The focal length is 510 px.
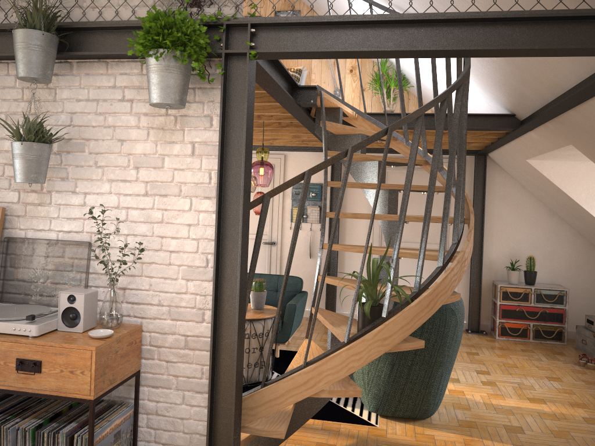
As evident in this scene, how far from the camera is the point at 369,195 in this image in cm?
412

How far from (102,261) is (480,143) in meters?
4.77

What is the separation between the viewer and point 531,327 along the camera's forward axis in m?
6.42

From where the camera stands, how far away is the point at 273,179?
7.40 metres

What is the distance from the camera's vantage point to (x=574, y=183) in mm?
5544

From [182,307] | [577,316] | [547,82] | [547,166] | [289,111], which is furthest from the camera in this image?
[577,316]

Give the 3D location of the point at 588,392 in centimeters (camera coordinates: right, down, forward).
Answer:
(265, 175, 469)

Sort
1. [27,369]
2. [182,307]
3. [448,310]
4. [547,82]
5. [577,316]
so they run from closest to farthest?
[27,369]
[182,307]
[547,82]
[448,310]
[577,316]

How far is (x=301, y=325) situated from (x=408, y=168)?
14.3ft

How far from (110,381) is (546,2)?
2900mm

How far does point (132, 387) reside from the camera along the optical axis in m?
2.70

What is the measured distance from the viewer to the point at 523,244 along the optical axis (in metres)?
6.82

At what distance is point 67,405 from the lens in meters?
2.59

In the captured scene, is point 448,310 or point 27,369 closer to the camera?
point 27,369

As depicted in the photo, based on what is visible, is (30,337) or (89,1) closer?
(30,337)

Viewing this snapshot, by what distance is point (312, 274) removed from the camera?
732 centimetres

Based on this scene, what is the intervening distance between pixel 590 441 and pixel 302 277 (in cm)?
423

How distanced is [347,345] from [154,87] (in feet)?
5.31

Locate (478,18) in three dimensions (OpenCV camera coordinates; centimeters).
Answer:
(82, -82, 232)

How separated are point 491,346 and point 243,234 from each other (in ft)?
15.5

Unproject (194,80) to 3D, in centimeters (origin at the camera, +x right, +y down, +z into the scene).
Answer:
(-53, -62, 266)

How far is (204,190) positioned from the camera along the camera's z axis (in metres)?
2.64

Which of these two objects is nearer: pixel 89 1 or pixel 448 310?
pixel 89 1
